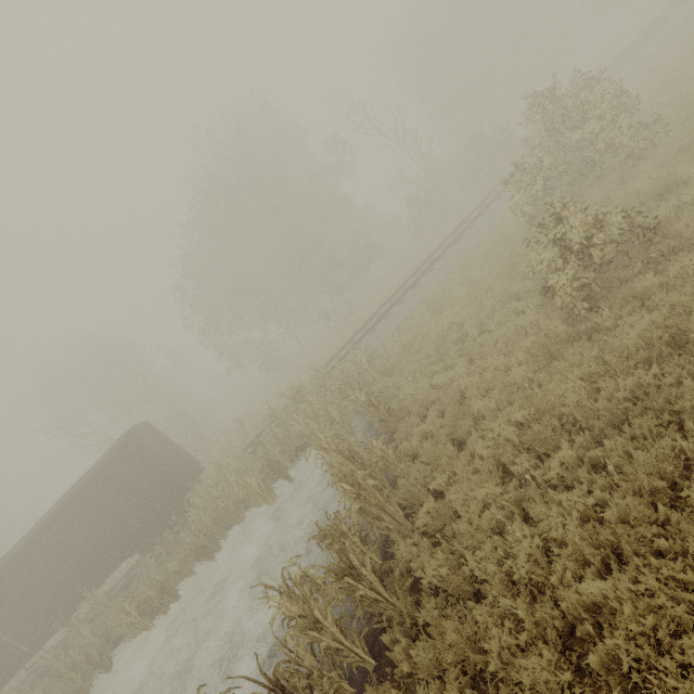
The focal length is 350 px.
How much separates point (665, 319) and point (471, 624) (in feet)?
17.6

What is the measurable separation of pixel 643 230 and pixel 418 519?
6.95 m

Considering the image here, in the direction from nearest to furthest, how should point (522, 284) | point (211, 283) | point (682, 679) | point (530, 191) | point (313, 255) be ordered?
point (682, 679)
point (522, 284)
point (530, 191)
point (313, 255)
point (211, 283)

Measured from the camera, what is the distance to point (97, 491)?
14859 millimetres

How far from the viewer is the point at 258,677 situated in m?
7.18

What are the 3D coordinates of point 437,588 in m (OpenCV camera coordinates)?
(1.44, 3.84, 5.53)

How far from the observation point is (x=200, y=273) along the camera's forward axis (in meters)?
25.0

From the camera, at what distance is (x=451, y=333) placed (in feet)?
36.3

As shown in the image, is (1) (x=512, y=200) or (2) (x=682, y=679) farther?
(1) (x=512, y=200)

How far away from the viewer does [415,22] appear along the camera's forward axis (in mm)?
30859

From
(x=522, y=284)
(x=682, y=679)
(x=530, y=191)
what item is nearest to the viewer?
(x=682, y=679)

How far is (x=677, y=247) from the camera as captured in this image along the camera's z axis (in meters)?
6.60

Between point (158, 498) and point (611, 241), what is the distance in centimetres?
1830

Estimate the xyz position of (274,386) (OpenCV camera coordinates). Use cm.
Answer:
(-568, 312, 2731)

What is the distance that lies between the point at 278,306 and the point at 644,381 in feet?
74.7

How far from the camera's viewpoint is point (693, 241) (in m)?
5.95

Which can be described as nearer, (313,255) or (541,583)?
(541,583)

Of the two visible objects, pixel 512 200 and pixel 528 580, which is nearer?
pixel 528 580

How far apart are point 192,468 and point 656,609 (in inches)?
728

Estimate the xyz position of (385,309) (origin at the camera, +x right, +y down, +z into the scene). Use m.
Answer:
(2.04, -1.98, 18.34)

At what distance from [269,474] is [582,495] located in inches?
423

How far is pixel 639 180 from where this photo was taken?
8891 mm

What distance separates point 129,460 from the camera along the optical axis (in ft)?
49.1
